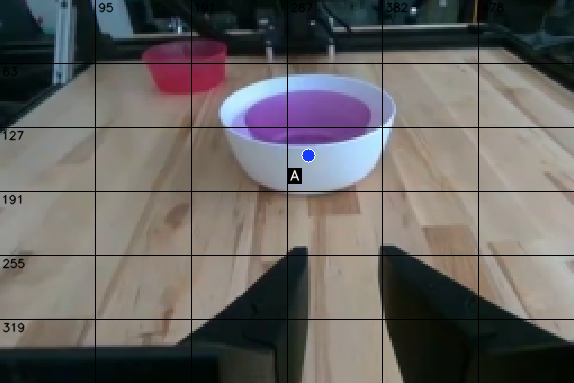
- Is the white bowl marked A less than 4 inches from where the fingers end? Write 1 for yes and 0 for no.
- 0
